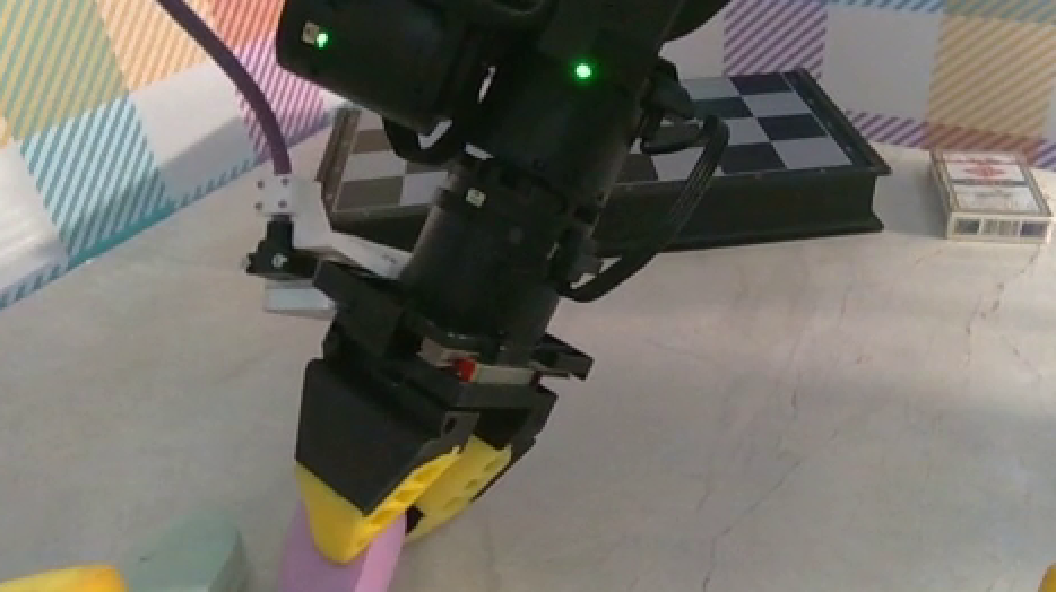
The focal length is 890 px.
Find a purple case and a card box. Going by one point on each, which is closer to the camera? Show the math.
Purple case: pixel (340, 572), depth ≈ 32.6 cm
Card box: pixel (991, 190), depth ≈ 55.3 cm
Depths: 32.6 < 55.3
Closer to the camera: purple case
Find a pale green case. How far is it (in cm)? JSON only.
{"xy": [186, 586], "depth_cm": 32.9}
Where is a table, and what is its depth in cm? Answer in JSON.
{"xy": [812, 486], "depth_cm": 38.5}
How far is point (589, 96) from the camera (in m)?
0.288
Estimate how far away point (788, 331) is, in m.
0.478
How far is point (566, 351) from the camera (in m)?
0.342
